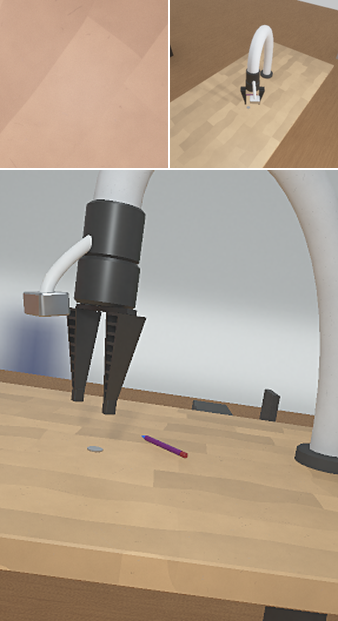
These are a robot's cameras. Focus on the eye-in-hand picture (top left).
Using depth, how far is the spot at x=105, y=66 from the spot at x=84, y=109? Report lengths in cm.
It's about 3.7 centimetres.
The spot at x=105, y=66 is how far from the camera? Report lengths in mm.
Maybe 159 millimetres.
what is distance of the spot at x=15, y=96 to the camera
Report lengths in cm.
About 15.7 centimetres from the camera.
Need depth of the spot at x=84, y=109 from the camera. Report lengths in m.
I'd estimate 0.159 metres.
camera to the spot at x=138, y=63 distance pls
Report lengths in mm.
Somewhere near 159 millimetres.
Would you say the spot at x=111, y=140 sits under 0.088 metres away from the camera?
no
